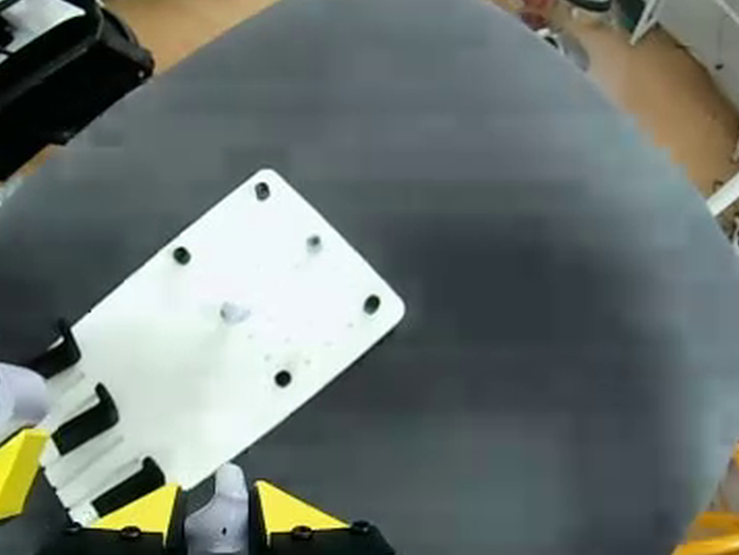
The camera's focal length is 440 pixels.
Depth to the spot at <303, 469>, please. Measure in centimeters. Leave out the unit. 27.6
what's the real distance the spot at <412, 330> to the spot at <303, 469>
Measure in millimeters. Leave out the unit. 124
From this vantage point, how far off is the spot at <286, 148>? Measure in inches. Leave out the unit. 14.1
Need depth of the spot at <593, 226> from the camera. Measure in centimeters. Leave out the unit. 36.0
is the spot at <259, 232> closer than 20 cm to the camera No
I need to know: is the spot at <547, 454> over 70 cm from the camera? No
